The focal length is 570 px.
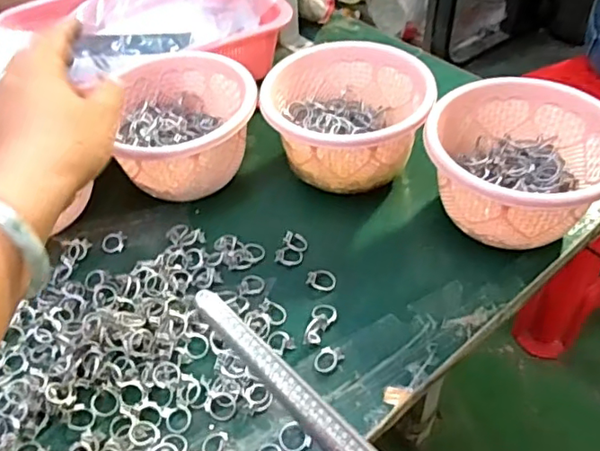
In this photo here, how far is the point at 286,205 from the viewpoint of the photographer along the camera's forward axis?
0.524 m

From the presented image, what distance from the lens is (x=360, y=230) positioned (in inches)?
19.58

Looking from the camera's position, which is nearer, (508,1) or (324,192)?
(324,192)

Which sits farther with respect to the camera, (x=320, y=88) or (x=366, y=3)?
(x=366, y=3)

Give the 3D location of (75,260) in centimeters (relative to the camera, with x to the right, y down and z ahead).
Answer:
(-19.4, 3.1, 49.0)

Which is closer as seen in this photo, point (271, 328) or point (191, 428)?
point (191, 428)

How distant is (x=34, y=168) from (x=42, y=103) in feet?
0.118

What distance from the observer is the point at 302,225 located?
0.506 metres

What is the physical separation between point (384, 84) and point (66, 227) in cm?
32.4

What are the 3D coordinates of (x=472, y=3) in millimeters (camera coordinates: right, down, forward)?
(580, -746, 1918)

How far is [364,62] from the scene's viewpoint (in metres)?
0.549

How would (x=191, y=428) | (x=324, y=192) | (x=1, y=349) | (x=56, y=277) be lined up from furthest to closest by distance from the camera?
(x=324, y=192) → (x=56, y=277) → (x=1, y=349) → (x=191, y=428)

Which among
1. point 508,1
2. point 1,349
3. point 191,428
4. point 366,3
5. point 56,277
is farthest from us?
point 366,3

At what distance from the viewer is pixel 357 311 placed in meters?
0.441

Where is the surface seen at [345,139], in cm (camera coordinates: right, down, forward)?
(3.7, -7.0, 46.8)

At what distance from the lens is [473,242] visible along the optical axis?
0.478 meters

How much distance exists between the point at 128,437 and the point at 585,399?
0.979m

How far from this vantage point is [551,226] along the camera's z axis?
0.422 metres

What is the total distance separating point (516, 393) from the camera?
1121mm

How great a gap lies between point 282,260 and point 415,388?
150 millimetres

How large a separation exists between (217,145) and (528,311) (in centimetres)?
88.6

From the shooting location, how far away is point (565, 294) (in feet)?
3.586

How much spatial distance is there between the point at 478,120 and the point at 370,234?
0.452ft
